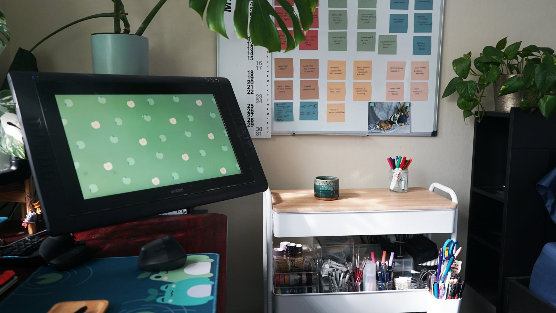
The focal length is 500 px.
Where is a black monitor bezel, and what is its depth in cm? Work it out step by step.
Position in the image: (130, 199)
Endpoints: (25, 139), (259, 164)
Size in the image = sqrt((259 - 25)**2 + (164 - 139)**2) = 235 px
Physical size ~ 51.7 cm
Distance = focal length * physical size / size in the image = 500 * 51.7 / 235 = 110.0 cm
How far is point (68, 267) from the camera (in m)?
1.151
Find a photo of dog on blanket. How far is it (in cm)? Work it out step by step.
Position in the image: (389, 117)
Endpoints: (368, 118), (409, 117)
Size in the image = sqrt((409 - 368)**2 + (118 - 117)**2) = 41 px
Physical size ~ 17.4 cm
Distance = focal length * physical size / size in the image = 500 * 17.4 / 41 = 212.2 cm
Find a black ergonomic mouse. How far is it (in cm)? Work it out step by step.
Position in the image: (161, 255)
Endpoints: (137, 260), (184, 251)
Size in the image = sqrt((184 - 137)**2 + (260 - 251)**2) = 48 px
Physical size ~ 11.0 cm
Distance = focal length * physical size / size in the image = 500 * 11.0 / 48 = 114.6 cm
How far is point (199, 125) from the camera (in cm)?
123.7
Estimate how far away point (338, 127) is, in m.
2.126
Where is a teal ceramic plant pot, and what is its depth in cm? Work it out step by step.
Position in the image: (119, 54)
Endpoints: (90, 49), (148, 58)
Size in the image = sqrt((148 - 90)**2 + (58 - 49)**2) = 59 px
Physical size ~ 18.6 cm
Distance = focal length * physical size / size in the image = 500 * 18.6 / 59 = 157.6 cm
